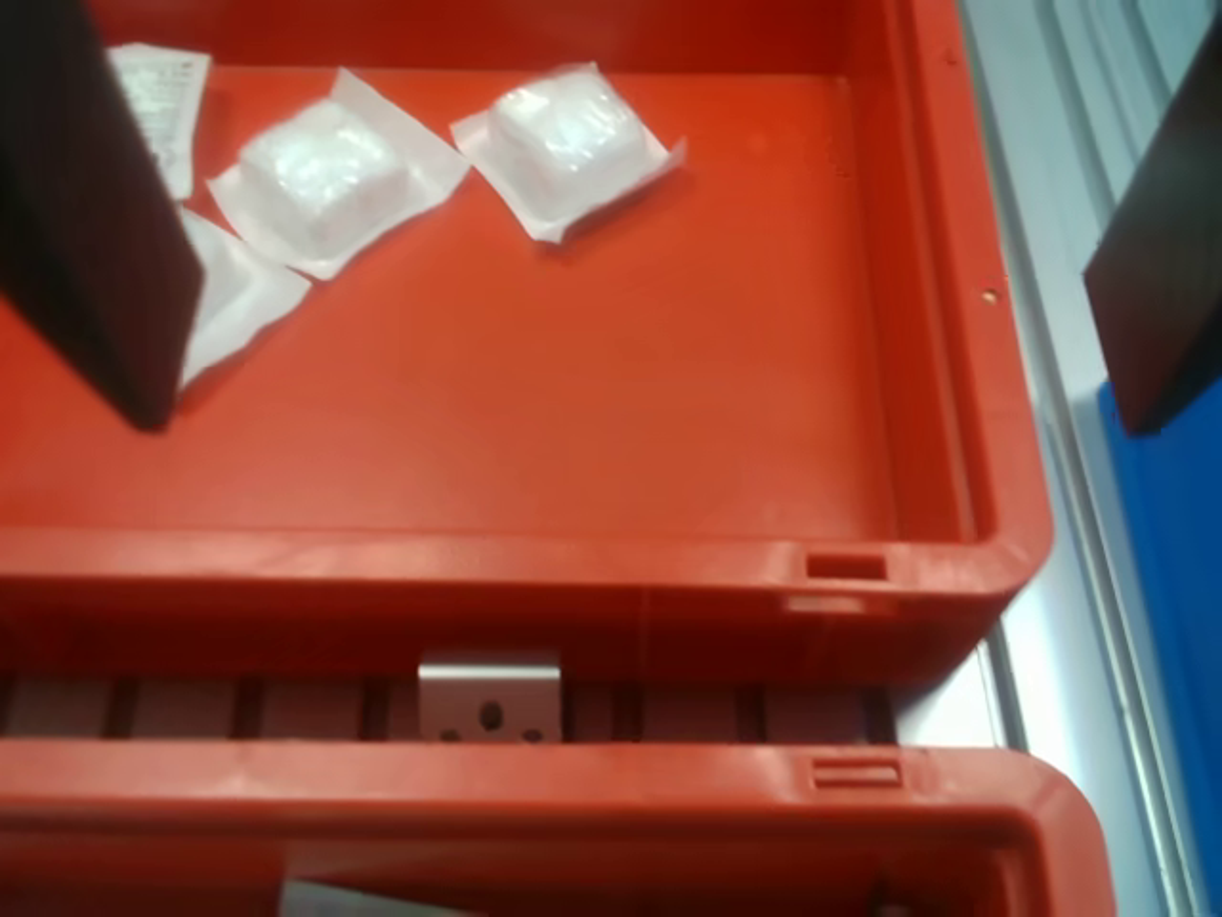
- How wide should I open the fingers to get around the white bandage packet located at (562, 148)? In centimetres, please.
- Around 6.2 centimetres.
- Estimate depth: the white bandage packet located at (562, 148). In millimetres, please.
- Around 450 millimetres.
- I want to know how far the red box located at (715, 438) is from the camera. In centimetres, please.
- Around 41.9 centimetres.
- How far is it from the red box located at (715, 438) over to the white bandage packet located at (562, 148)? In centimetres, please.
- Around 12.9 centimetres.
